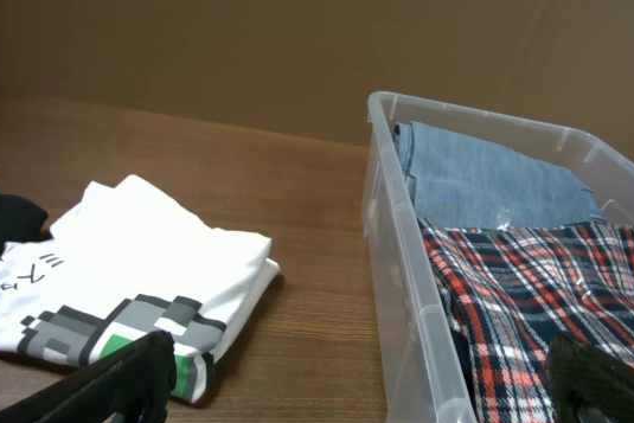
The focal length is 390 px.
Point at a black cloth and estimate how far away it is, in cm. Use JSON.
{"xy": [13, 215], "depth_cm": 29.9}
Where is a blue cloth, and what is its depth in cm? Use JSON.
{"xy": [479, 187], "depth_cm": 37.5}
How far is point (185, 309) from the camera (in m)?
0.25
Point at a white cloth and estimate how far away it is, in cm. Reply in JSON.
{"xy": [140, 271], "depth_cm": 27.5}
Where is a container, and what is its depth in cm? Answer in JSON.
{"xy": [427, 391], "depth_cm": 13.9}
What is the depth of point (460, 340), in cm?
19.0
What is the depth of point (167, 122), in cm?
55.7
